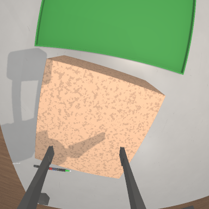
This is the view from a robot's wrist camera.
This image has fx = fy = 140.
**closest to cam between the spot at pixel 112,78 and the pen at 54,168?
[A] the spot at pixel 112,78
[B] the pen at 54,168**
A

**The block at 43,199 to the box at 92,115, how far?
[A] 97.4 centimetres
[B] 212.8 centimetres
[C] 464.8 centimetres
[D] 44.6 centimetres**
D

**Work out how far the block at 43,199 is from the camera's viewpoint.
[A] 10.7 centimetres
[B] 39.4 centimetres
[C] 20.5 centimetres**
B

